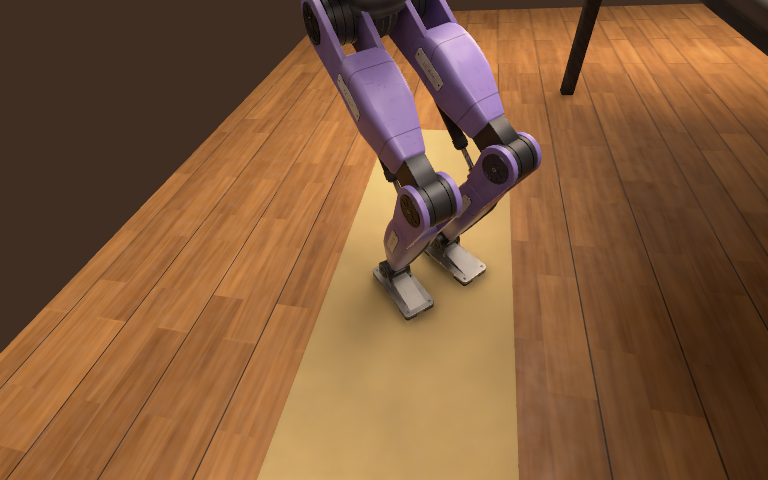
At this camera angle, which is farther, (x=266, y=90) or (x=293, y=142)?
(x=266, y=90)

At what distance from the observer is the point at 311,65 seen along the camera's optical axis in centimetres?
238.6

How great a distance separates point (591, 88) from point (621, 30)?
0.890m

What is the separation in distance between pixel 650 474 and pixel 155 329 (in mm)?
1292

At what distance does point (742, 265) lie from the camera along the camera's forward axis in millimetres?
1072

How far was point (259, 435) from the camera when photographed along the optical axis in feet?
2.828

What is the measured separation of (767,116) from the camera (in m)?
1.574

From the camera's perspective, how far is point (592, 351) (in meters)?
0.934

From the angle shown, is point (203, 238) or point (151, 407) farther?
point (203, 238)

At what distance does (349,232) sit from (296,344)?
1.442ft

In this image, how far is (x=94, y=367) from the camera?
101.9 centimetres

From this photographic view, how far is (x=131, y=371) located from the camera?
3.286 feet

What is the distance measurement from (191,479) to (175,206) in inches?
40.91

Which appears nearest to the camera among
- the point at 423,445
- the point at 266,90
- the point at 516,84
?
the point at 423,445

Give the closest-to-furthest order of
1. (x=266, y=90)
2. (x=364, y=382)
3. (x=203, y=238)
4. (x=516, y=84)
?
(x=364, y=382) → (x=203, y=238) → (x=516, y=84) → (x=266, y=90)

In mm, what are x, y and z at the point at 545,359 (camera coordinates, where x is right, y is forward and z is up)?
(411, 929, -304)

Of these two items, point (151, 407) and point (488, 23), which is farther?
point (488, 23)

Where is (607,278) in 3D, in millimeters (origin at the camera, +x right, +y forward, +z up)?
(661, 1080, -114)

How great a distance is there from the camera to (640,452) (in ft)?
2.546

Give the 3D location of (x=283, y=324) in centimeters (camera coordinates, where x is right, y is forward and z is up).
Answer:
(-29.3, 106.4, -24.6)

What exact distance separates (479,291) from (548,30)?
224.4 cm

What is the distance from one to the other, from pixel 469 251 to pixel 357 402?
1.901ft

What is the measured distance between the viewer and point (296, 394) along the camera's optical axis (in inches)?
36.10
